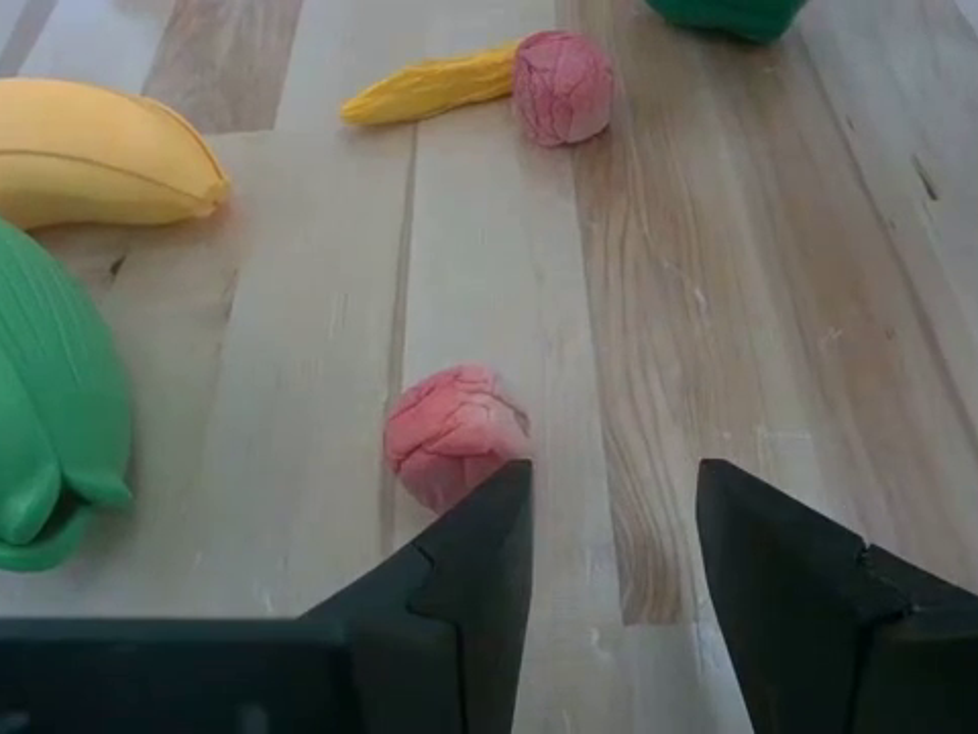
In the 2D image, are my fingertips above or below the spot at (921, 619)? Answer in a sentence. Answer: The fingertips appear above the spot at (921, 619) in the 2D image.
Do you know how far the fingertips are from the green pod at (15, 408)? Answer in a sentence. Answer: It's 10.4 cm.
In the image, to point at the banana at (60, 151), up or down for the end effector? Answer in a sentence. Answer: The gripper should go up.
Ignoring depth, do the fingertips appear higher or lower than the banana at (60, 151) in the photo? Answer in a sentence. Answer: In the photo, the fingertips appear lower than the banana at (60, 151).
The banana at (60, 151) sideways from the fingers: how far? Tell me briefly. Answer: Estimate: 12.8 cm to the left.
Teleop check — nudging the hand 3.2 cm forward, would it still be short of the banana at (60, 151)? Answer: yes
